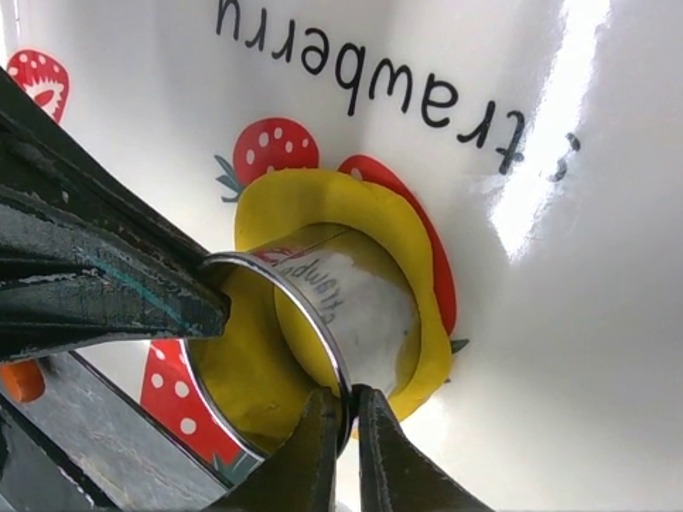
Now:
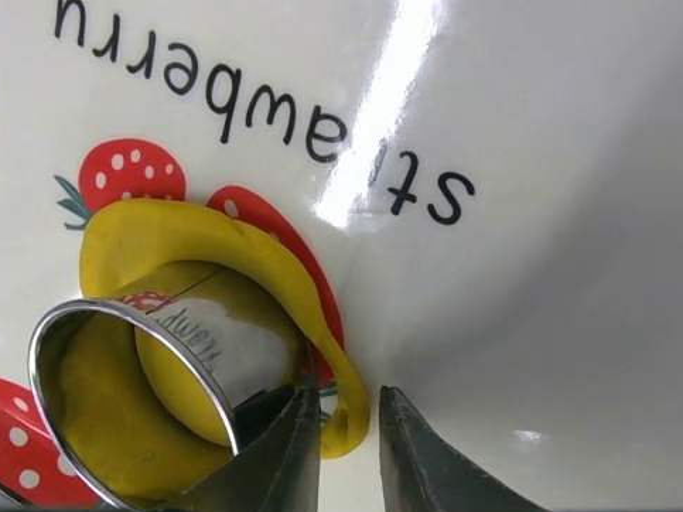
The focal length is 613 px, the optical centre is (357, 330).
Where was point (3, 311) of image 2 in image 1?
hidden
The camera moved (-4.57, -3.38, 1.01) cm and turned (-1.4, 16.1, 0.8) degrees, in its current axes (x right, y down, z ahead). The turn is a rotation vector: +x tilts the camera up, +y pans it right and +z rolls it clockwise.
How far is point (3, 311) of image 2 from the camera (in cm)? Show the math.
Match in image 1: hidden, so can't triangulate
Estimated depth ≈ 19.4 cm
